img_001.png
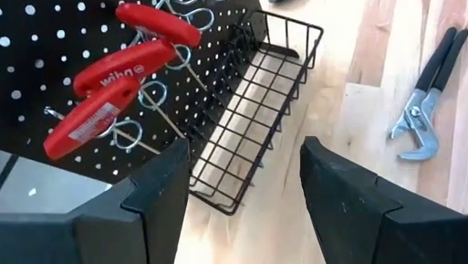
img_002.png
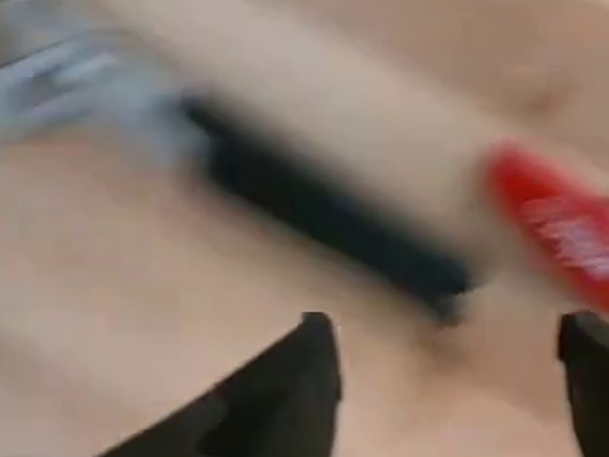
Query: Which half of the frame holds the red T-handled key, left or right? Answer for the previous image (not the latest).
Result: left
